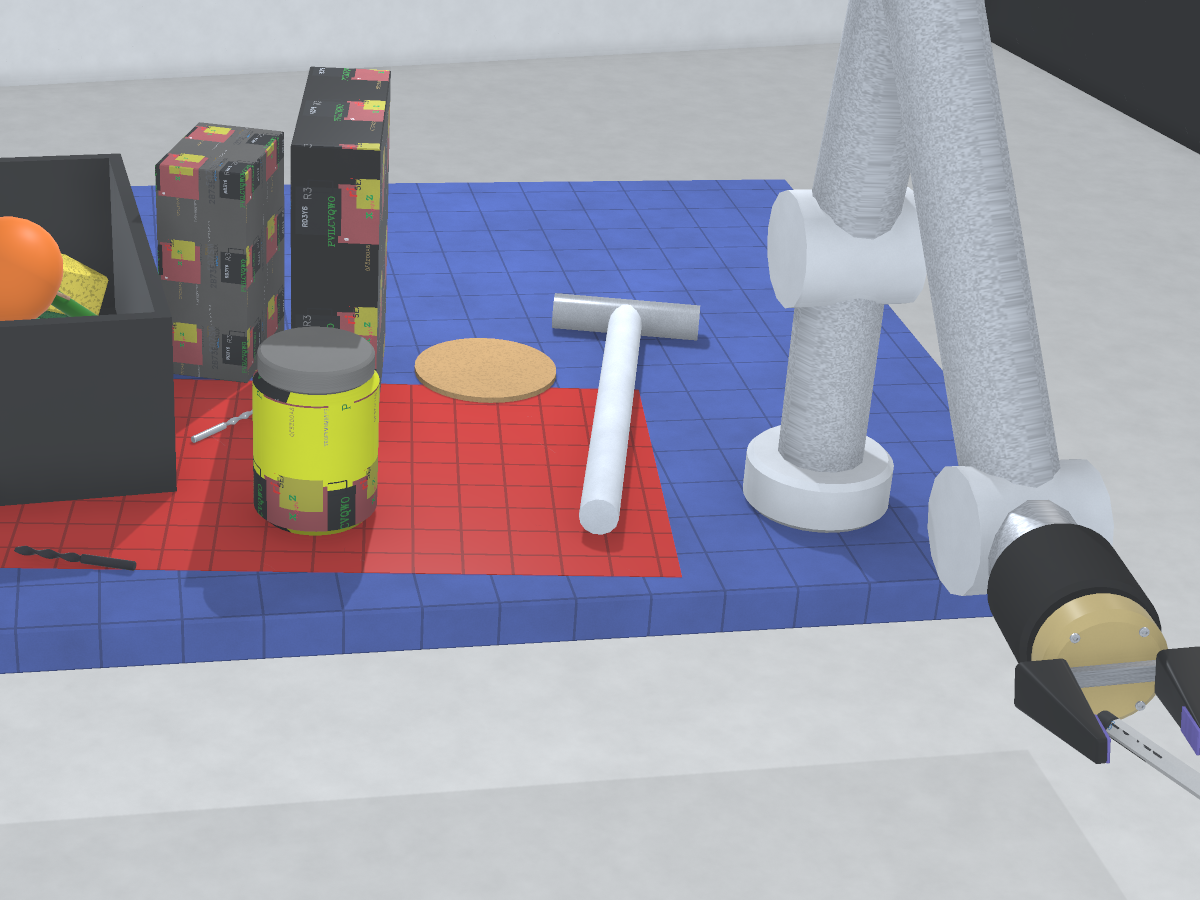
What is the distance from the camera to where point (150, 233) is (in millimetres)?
1723

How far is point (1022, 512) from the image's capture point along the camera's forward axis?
3.734 feet

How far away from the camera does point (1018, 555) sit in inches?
42.89

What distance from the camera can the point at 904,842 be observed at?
242.0 centimetres

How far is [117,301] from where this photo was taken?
5.092ft

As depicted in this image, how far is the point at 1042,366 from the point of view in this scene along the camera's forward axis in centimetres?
116.7

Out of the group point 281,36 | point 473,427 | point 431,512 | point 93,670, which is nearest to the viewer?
point 431,512

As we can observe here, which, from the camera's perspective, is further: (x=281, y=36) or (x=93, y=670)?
(x=281, y=36)

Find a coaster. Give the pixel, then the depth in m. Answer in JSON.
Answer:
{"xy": [485, 370], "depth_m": 1.518}

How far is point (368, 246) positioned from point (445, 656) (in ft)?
4.658

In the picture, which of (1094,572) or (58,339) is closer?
(1094,572)

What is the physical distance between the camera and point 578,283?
168.7 centimetres

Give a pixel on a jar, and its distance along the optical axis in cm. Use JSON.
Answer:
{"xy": [315, 430], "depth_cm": 125.9}

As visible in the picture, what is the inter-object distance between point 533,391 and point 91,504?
331mm

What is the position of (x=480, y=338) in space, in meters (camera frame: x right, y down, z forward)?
(-0.089, -0.083, 1.568)

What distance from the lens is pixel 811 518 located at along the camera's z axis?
1.336m

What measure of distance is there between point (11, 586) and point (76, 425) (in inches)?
4.74

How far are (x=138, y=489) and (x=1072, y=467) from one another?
1.881ft

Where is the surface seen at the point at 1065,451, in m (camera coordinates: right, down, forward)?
(0.739, 0.002, 3.359)
